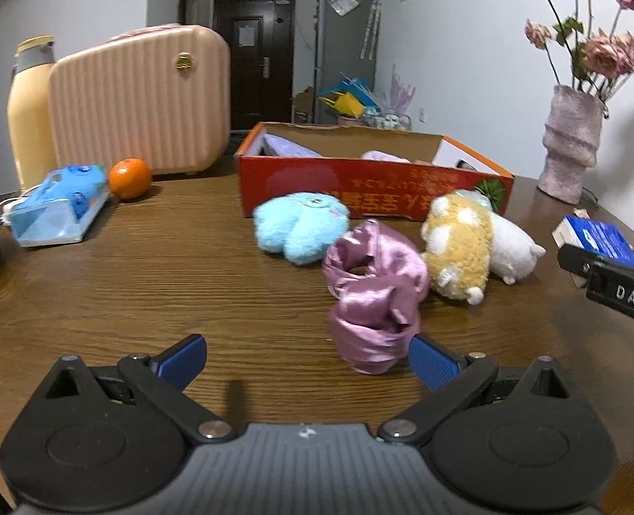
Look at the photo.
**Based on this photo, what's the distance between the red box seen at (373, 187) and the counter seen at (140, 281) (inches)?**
9.6

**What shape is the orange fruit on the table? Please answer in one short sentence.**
The orange fruit is round like a ball.

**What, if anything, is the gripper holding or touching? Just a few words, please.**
A shiny purple scrunchie, apparently touching one jaw

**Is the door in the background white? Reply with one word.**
No

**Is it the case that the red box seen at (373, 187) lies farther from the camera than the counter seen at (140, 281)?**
Yes

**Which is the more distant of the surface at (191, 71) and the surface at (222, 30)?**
surface at (222, 30)

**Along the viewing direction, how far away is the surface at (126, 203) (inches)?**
14.6

